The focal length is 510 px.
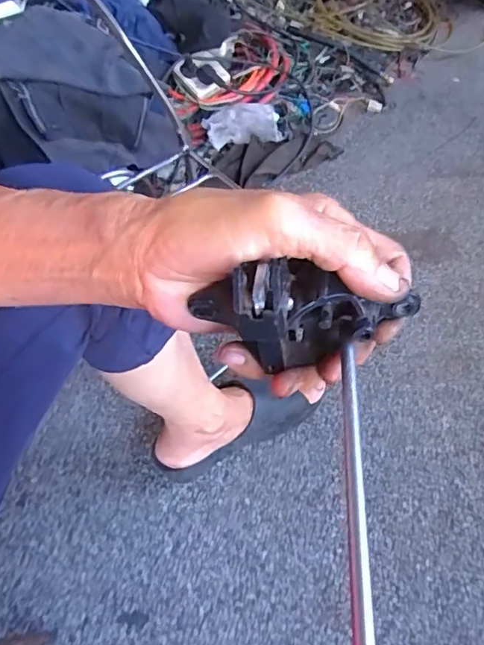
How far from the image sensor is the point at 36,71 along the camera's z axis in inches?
33.73

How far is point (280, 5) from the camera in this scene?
1240 millimetres

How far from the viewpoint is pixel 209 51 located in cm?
104.5

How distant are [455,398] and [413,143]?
572 millimetres

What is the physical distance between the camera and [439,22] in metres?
1.247

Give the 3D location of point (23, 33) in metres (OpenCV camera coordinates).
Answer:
(-0.325, -0.465, 0.872)

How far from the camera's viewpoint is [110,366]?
0.462 metres

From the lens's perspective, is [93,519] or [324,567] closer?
[324,567]

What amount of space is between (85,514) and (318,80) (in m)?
0.958

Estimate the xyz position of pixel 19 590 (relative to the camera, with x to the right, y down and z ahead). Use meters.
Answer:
(-0.230, 0.295, 0.663)

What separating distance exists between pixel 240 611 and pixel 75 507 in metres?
0.245

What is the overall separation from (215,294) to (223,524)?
504 millimetres

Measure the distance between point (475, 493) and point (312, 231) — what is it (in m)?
0.558

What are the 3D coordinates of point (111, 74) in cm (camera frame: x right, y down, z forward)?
(-20.1, -42.9, 90.6)

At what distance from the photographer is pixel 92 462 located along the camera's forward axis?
742mm

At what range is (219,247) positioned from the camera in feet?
0.650

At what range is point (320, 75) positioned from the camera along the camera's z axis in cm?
111.4

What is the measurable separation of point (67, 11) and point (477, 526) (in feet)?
3.290

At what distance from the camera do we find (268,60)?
1.058m

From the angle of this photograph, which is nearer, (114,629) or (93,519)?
(114,629)
